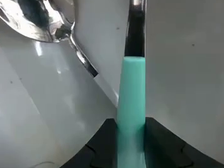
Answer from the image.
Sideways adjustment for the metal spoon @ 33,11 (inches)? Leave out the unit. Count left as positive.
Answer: +1.9
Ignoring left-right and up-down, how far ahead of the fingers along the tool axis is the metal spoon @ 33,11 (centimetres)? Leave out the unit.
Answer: 0.6
